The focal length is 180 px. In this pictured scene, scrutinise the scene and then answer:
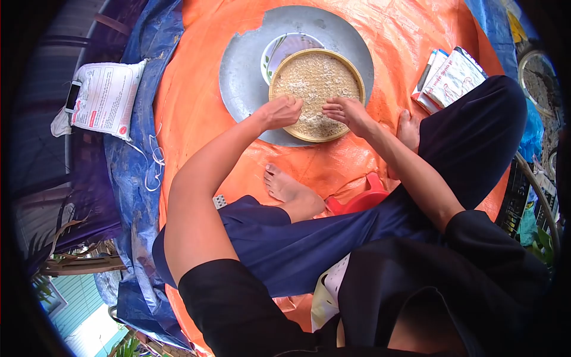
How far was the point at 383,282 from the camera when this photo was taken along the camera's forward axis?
18.0cm

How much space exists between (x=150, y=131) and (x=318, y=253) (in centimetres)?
82.8

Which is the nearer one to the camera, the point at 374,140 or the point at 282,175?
the point at 374,140

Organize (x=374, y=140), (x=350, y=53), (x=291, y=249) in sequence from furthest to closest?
(x=350, y=53), (x=374, y=140), (x=291, y=249)

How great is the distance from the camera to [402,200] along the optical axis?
339mm

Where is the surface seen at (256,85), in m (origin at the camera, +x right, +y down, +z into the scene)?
(-0.120, -0.289, 0.552)

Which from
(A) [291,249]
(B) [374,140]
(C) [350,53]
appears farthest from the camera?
(C) [350,53]

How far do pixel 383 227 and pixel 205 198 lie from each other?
0.322m

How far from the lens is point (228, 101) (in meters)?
0.538

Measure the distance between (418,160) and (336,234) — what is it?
0.213 metres

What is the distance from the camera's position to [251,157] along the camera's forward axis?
620 millimetres

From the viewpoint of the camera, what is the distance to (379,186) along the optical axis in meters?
0.515

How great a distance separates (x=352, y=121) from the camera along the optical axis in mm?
385

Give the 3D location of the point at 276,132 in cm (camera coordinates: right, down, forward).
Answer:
(-4.9, -12.5, 56.0)

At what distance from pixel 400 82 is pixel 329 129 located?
31.2 cm

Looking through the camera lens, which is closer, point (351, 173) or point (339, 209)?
point (339, 209)

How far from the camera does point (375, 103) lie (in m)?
0.519

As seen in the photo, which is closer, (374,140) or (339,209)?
(374,140)

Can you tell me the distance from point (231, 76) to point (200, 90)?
0.507ft

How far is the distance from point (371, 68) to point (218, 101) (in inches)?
20.82

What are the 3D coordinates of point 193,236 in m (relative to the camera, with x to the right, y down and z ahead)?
(-0.103, 0.067, 0.162)

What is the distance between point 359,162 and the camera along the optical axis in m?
0.573

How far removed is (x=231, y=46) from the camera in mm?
481
